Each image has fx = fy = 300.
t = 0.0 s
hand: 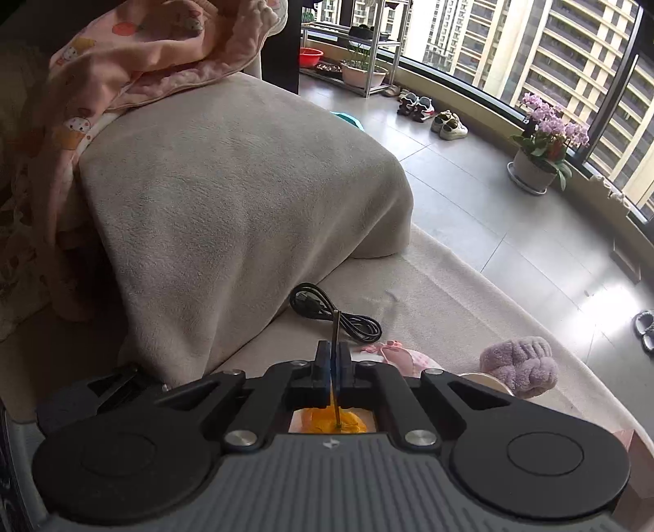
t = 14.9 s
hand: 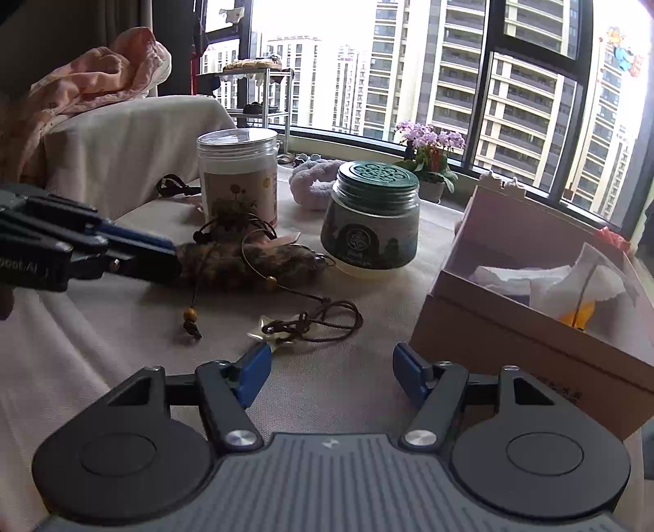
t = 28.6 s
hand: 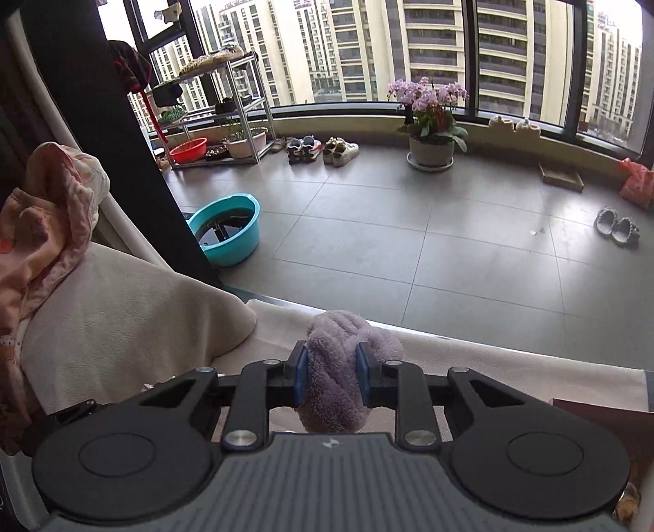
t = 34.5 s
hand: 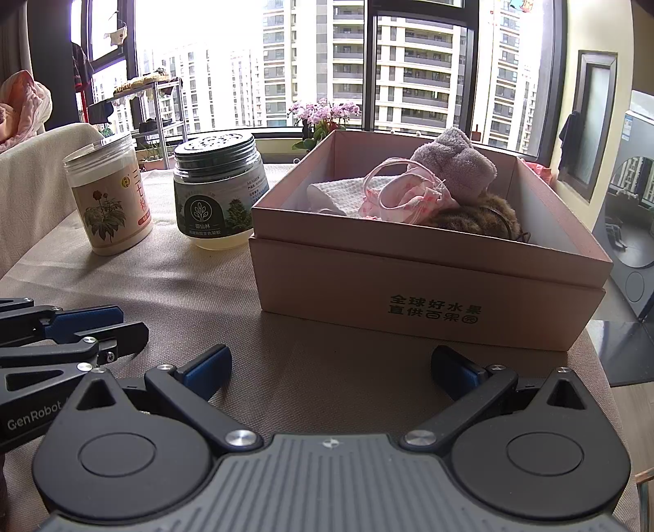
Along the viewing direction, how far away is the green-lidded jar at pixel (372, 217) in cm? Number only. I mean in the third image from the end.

21.6

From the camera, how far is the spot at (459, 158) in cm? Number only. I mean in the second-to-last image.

158.0

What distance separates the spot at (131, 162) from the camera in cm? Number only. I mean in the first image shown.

19.0

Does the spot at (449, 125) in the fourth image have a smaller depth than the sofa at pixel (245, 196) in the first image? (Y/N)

N

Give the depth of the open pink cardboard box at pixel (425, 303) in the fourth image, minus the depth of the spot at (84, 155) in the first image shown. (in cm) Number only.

-6.1

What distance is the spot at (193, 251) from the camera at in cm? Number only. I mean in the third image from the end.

22.5

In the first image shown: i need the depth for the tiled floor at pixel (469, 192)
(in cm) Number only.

126.8

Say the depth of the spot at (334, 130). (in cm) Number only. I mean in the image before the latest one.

187.3

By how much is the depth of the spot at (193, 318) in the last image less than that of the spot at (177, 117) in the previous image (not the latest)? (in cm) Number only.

172.3

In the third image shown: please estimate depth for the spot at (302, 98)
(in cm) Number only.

189.3

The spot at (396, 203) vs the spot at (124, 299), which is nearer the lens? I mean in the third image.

spot at (124, 299)

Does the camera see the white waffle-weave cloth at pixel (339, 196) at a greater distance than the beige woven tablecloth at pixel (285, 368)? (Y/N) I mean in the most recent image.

Y

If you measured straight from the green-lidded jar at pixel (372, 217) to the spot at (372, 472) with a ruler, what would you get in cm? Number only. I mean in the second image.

18.6

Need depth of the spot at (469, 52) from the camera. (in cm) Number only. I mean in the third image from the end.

142.5

